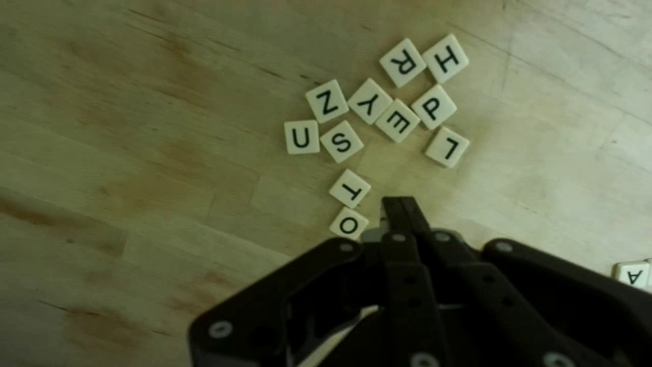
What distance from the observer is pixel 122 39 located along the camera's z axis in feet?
0.65

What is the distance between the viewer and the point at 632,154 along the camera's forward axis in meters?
0.22

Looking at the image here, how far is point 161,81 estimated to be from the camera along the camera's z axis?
8.11 inches

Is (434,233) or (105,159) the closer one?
(434,233)

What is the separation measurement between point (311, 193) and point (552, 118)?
0.476ft

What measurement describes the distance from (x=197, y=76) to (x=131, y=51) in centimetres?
3.6

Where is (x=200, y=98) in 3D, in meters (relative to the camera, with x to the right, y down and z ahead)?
(-0.071, -0.049, 0.209)

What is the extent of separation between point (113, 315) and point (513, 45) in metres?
0.31

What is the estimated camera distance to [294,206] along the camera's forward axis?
233mm

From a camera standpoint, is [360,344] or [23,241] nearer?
[360,344]

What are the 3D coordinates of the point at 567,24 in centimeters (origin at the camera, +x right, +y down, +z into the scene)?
(12.4, -8.4, 19.5)

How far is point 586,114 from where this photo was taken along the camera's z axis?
21.2 centimetres

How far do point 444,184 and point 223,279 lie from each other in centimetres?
15.7

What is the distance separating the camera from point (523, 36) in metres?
0.20

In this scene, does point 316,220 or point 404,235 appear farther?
point 316,220

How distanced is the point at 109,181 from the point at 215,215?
2.59 inches

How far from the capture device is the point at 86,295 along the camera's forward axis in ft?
0.84

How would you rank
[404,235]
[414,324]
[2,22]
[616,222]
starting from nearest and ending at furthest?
1. [414,324]
2. [404,235]
3. [2,22]
4. [616,222]

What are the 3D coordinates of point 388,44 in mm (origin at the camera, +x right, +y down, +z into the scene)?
(32, -75, 199)

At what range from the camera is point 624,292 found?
0.10m

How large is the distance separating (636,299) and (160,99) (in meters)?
0.22

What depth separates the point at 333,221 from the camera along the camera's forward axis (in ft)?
0.76

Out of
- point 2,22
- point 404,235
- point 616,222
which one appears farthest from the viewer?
point 616,222
